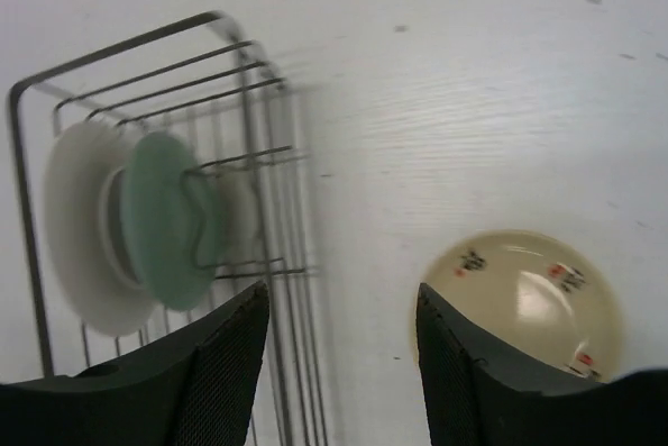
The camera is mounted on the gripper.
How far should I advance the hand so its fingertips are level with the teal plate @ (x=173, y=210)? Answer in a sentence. The along-axis distance from the fingertips to the teal plate @ (x=173, y=210) works out to 155 mm.
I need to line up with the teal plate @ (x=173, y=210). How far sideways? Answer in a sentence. To be in line with the teal plate @ (x=173, y=210), the fingertips should slide 140 mm to the left.
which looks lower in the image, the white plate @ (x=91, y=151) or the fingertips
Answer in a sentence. The fingertips are lower in the image.
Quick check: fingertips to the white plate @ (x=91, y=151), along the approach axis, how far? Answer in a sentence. Moving straight along its axis, the tool tip reaches the level of the white plate @ (x=91, y=151) after 187 mm.
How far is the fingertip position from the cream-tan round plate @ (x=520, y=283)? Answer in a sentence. From the fingertips, the distance to the cream-tan round plate @ (x=520, y=283) comes to 232 mm.
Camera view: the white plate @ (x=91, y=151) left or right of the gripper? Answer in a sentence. To bring the tool in line with the white plate @ (x=91, y=151), nudge it left.
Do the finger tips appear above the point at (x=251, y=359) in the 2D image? Yes.
